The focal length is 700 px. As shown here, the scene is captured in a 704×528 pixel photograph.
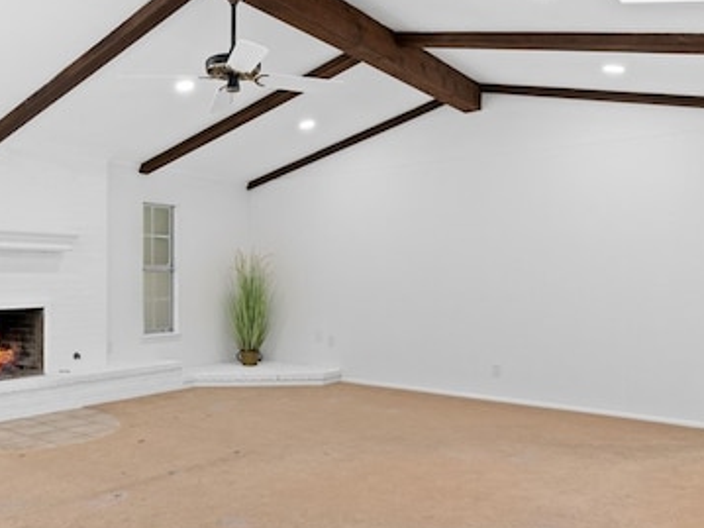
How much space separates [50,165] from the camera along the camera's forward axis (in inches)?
252

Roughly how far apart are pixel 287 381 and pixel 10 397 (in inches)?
123

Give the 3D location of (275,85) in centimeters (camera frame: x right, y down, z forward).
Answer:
(-51, -116, 460)

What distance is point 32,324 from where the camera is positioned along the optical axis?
642 centimetres

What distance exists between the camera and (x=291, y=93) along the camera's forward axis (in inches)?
252

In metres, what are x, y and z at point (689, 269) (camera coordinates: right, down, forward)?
(2.78, 0.06, 6.40)

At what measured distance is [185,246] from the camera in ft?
27.0

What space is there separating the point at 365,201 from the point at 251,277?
175cm

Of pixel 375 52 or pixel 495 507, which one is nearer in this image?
pixel 495 507

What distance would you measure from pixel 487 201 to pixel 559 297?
3.91 ft

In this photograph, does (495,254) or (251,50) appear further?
(495,254)

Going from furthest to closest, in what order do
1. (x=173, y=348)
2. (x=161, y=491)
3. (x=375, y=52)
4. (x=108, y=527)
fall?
(x=173, y=348) > (x=375, y=52) > (x=161, y=491) > (x=108, y=527)

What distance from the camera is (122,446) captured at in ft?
16.1

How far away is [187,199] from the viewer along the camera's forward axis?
825cm

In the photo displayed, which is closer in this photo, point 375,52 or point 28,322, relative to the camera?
point 375,52

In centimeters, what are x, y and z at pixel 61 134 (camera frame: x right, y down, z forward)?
(-270, -121, 626)

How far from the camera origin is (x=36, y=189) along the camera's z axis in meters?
6.27

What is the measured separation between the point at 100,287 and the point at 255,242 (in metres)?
2.55

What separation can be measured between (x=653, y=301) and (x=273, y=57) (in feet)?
12.7

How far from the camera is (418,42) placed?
5.53 metres

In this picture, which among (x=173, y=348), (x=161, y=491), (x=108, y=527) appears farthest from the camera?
(x=173, y=348)

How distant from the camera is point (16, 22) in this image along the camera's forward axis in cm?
425

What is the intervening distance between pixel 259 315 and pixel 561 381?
3552mm
